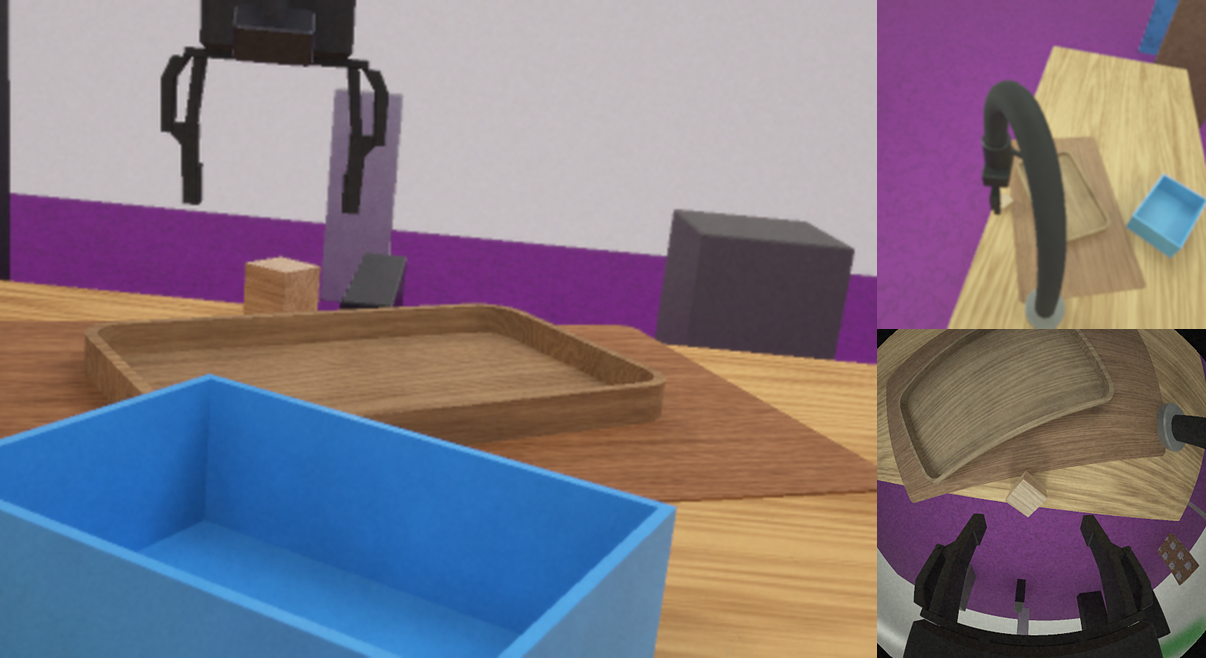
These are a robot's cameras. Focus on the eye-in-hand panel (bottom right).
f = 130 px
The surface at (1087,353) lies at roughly 4 inches from the camera.
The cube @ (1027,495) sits 6 inches from the camera.
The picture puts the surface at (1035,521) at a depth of 42 inches.
